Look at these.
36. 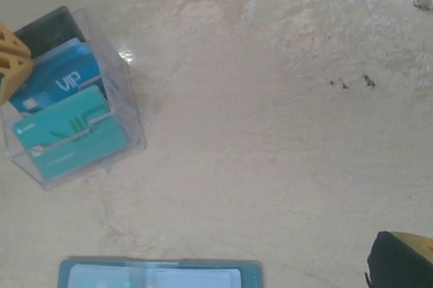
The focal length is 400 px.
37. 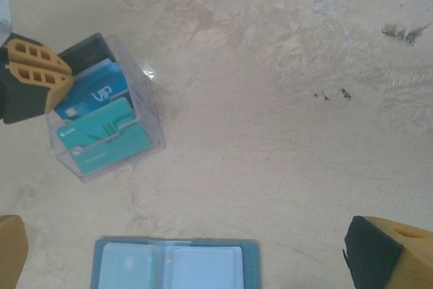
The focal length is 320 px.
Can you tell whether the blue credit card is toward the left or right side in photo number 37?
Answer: left
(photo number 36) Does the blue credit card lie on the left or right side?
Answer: left
